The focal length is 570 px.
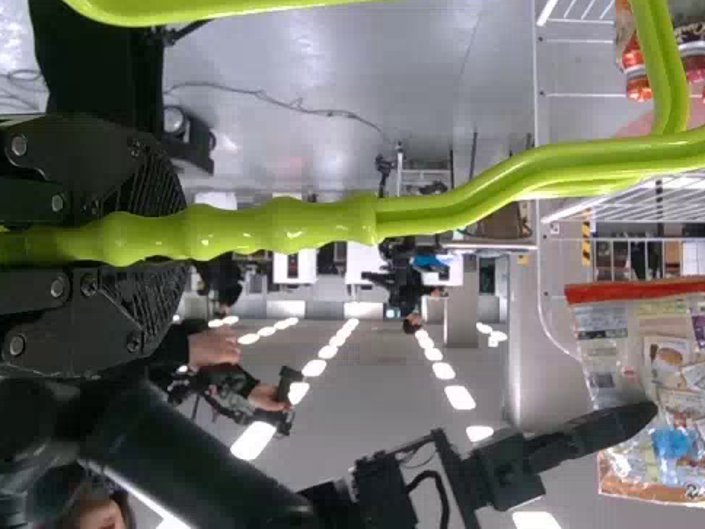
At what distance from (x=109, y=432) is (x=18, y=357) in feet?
1.152

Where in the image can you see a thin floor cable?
[287,105]

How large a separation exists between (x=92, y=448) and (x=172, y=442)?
5.9cm

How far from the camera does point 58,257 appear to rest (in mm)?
148

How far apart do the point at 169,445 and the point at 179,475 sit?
0.082 ft

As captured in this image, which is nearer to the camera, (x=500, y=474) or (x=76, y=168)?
(x=76, y=168)

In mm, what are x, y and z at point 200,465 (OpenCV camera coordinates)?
(-119, 158, 462)

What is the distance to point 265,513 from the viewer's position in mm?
451

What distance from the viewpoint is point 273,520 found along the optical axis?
44.6cm

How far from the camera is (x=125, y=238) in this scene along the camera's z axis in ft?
0.483

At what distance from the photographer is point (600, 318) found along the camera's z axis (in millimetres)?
588

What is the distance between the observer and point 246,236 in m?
0.146

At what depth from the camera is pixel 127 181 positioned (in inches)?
6.72

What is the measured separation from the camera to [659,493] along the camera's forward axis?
549 mm

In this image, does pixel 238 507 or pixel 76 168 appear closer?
pixel 76 168

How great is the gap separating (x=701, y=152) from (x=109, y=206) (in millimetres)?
162

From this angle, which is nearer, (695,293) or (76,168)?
(76,168)

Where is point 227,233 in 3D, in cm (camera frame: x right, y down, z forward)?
(-3.1, -0.8, 14.5)
